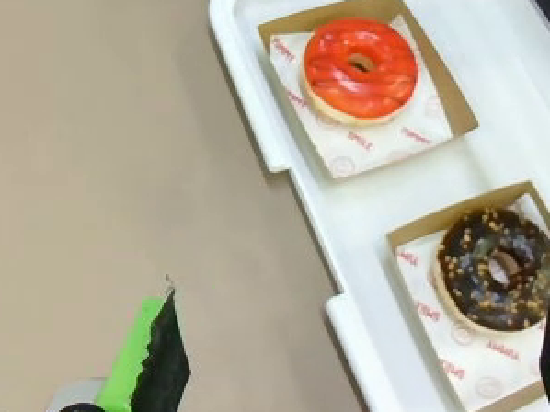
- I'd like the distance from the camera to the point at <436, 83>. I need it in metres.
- 0.514 meters
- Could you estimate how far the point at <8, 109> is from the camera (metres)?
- 0.487 meters
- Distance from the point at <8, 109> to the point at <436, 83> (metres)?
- 0.340 meters
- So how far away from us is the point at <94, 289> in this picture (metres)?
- 0.445 meters
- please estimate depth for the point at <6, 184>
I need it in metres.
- 0.465 meters
